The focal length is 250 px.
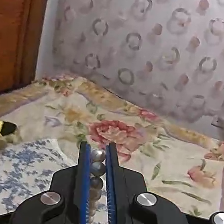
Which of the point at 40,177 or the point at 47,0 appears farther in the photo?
the point at 47,0

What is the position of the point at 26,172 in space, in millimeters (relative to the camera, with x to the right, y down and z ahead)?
(-258, 190, 710)

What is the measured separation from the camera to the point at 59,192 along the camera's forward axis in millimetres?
89

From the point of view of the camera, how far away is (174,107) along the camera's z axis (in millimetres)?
2115

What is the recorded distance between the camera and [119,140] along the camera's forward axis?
1.157 meters

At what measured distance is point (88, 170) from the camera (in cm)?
9.9

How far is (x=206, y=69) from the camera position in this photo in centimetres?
190.1

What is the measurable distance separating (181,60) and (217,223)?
2.007 metres

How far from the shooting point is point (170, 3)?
1813mm

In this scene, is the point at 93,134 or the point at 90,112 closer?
the point at 93,134

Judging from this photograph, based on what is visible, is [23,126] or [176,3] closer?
[23,126]

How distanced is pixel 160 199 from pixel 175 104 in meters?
2.090

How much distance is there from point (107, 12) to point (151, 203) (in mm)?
2122

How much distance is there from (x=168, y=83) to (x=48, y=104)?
1.176 metres

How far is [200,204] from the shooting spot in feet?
2.876

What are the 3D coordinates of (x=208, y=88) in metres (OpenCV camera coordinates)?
(0.807, -0.183, 1.950)

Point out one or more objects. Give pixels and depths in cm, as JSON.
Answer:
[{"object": "pearls", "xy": [97, 168], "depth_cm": 11.2}]

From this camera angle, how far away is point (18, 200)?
0.393 m
